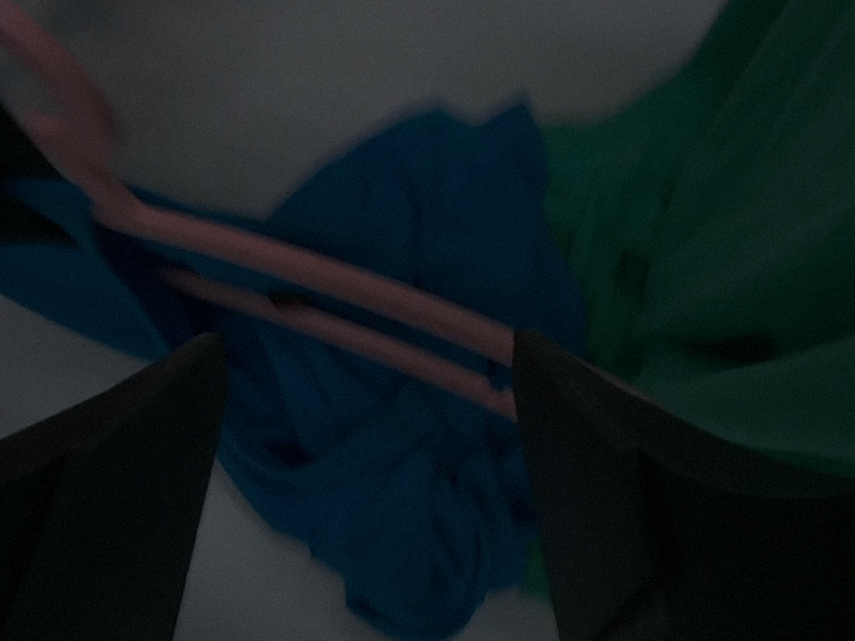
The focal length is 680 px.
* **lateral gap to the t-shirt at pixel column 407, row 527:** Right 13 mm.
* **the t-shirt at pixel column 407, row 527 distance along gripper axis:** 38 mm.
